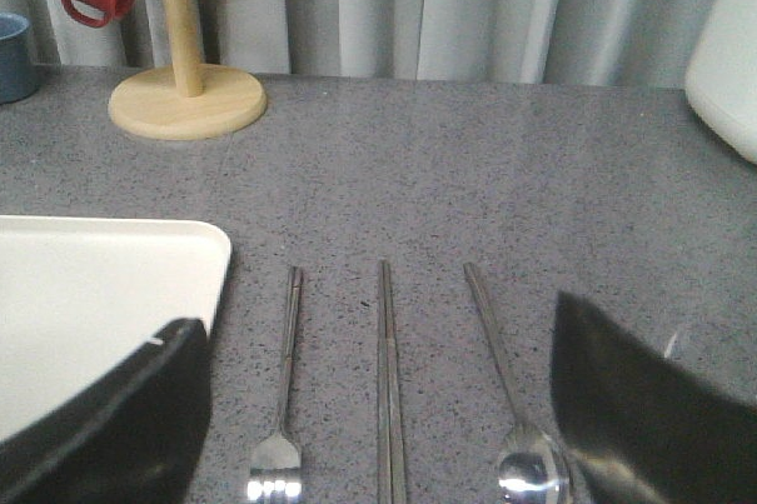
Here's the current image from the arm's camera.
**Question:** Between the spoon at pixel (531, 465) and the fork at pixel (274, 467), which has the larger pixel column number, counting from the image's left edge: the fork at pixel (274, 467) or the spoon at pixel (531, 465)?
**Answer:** the spoon

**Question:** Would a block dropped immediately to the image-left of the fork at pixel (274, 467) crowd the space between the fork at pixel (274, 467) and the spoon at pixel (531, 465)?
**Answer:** no

